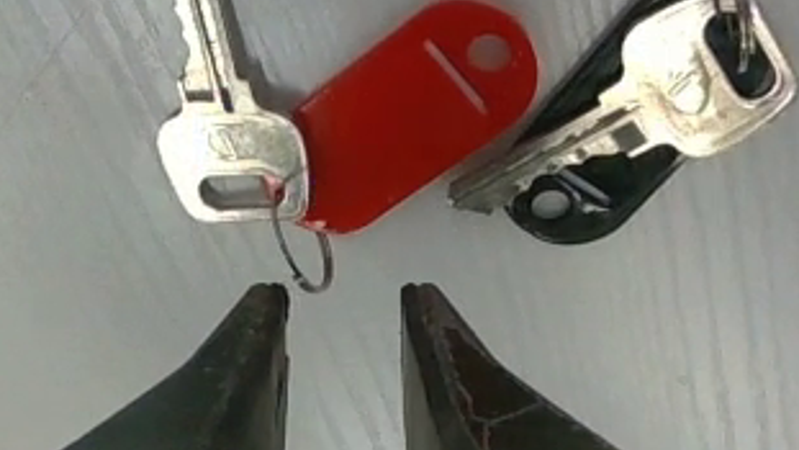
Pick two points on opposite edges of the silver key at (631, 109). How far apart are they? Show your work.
Real size ≈ 5.2 cm
Edges: (453, 199), (775, 38)
Size in the image = √((775 - 453)² + (199 - 38)²) = 360 px
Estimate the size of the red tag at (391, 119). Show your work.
Real size ≈ 4.0 cm
Edges: (310, 175), (522, 30)
Size in the image = √((522 - 310)² + (175 - 30)²) = 257 px
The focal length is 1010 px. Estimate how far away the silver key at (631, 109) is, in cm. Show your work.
Distance from the camera = focal length · real size / size in the image = 1010 · 5.2 / 360 = 14.6 cm
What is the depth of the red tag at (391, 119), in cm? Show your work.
Distance from the camera = focal length · real size / size in the image = 1010 · 4.0 / 257 = 15.7 cm
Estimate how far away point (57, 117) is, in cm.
16.1
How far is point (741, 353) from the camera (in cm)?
17.3
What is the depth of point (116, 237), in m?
0.172
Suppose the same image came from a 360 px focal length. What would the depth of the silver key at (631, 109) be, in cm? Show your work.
Distance from the camera = focal length · real size / size in the image = 360 · 5.2 / 360 = 5.2 cm
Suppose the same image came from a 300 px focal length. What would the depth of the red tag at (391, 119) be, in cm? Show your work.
Distance from the camera = focal length · real size / size in the image = 300 · 4.0 / 257 = 4.7 cm
